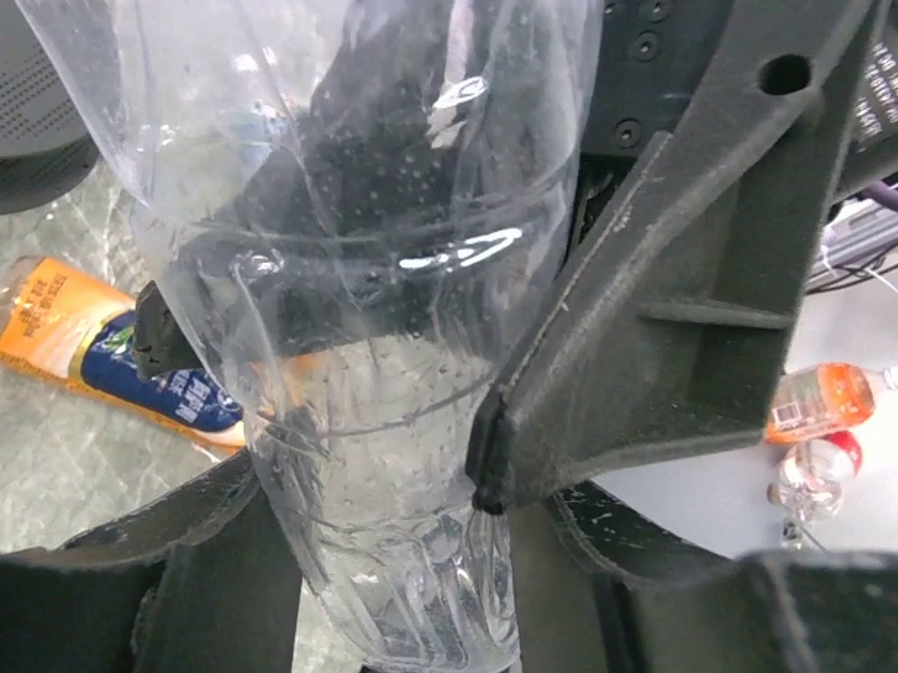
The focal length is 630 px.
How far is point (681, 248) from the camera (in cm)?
9.6
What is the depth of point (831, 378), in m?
0.83
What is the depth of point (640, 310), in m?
0.08
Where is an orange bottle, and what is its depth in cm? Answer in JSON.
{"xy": [828, 393], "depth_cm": 82.9}
